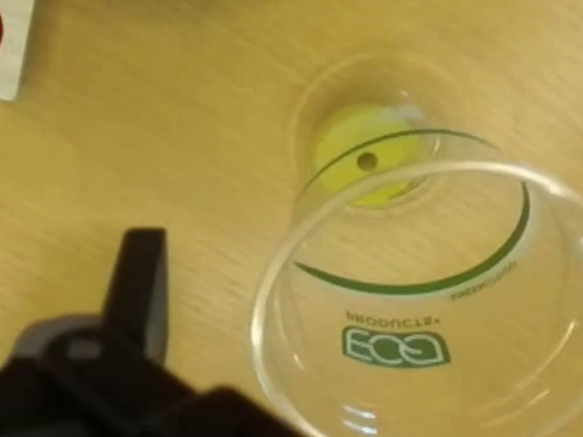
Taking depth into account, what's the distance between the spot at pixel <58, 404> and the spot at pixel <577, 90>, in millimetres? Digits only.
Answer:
250
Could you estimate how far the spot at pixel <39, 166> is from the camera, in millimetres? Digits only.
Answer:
316
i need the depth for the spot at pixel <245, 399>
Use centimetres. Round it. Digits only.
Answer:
10
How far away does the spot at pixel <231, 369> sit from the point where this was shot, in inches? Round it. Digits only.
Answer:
14
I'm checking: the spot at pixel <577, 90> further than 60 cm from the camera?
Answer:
no
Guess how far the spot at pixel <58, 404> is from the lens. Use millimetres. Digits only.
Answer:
110
